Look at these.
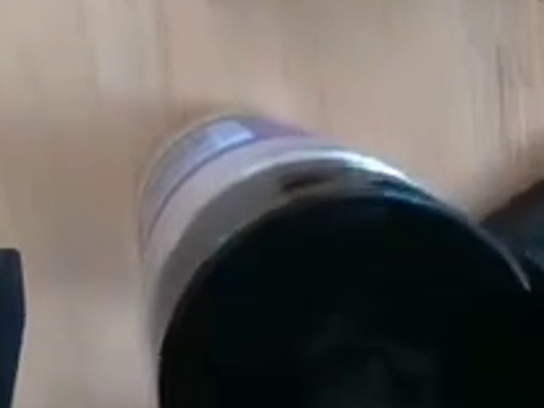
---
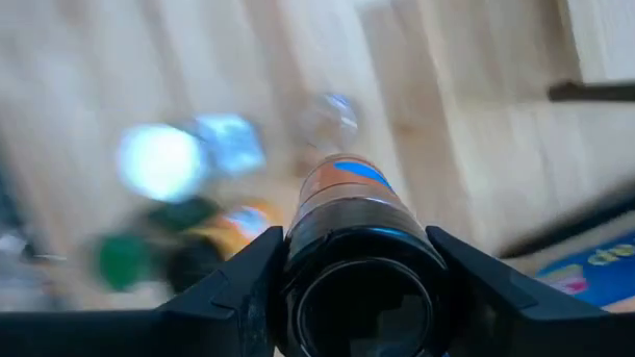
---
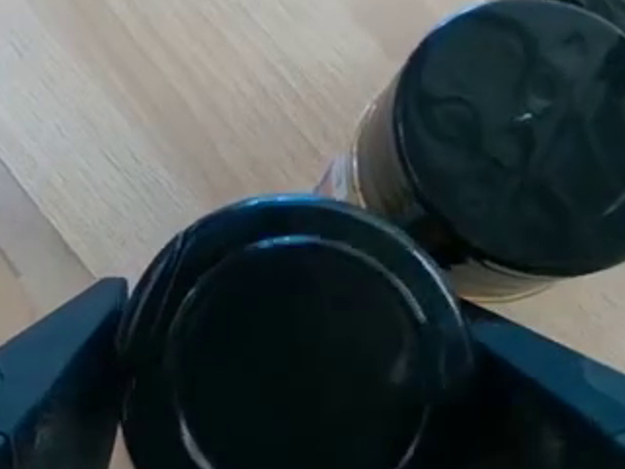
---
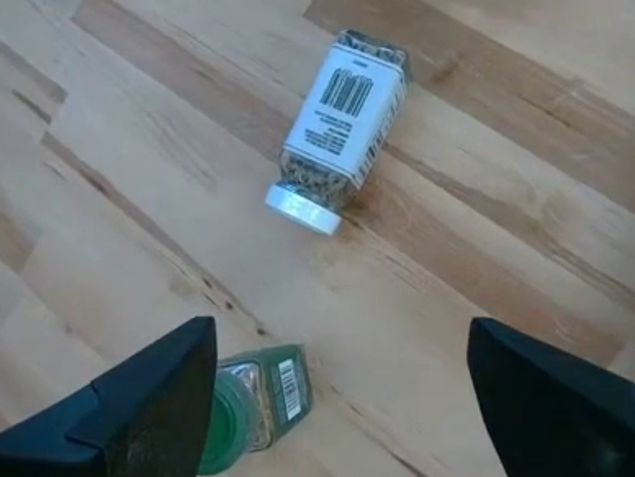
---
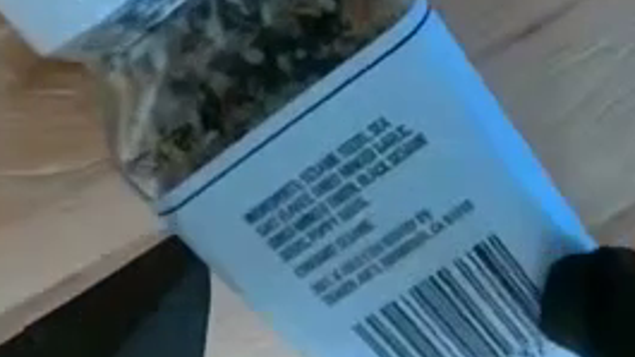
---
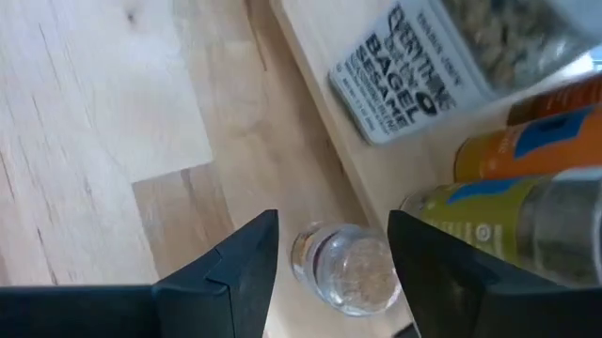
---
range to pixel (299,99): 19 cm
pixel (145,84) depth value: 16 cm
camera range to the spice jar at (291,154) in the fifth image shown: 9 cm
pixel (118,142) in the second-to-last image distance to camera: 9 cm
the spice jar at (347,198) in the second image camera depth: 9 cm
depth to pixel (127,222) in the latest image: 15 cm
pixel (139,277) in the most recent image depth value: 15 cm
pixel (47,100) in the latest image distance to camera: 15 cm
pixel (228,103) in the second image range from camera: 30 cm
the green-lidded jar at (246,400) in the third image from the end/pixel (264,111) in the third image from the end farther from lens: pixel (264,111) in the third image from the end
